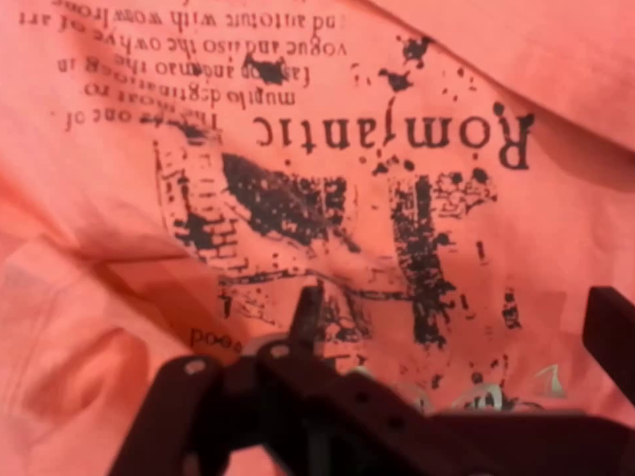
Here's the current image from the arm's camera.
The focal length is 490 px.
Query: Is it the case that the shirt at (601, 232) is closer to the camera than point (194, 395)?
Result: No
Query: Estimate the distance that separates point (417, 395) and the shirt at (601, 232). A rough figure will do.
Result: 9cm
Query: Depth to point (605, 208), please. A rough figure will do.
Result: 17cm
Query: Under 11cm from the camera, point (477, 425)?
Result: Yes
Query: what is distance of point (417, 395) to the camera
A rough figure will do.
Result: 19cm
